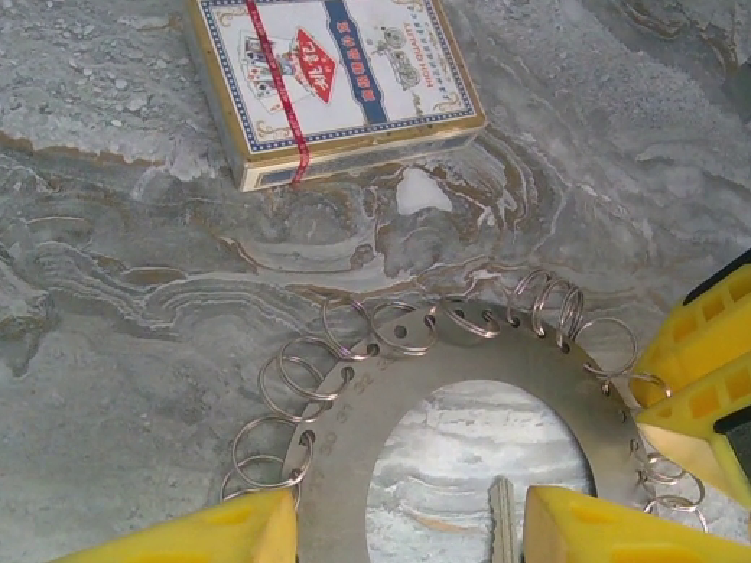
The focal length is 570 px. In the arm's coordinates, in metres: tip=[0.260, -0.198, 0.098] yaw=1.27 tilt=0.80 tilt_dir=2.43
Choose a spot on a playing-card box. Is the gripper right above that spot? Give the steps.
Playing-card box: at (330, 78)
Going straight down, the gripper lands at: (303, 496)
Offset right in the picture: about -0.002 m
Offset up in the picture: about 0.127 m
Picture right, in the arm's axes = (cos(yaw), sin(yaw)) = (cos(1.27), sin(1.27)) = (0.296, 0.955)
Picture up, in the arm's axes = (-sin(yaw), cos(yaw)) = (-0.955, 0.296)
Move = offset right * picture right + offset up * picture up = -0.002 * (0.296, 0.955) + 0.127 * (-0.955, 0.296) = (-0.122, 0.036) m
Target = tip + move = (0.260, -0.198) + (-0.122, 0.036) = (0.138, -0.162) m
Length of the move = sqrt((-0.122)^2 + 0.036^2) = 0.127 m
Lined up (within 0.02 m)? 0.127 >= 0.02, so no
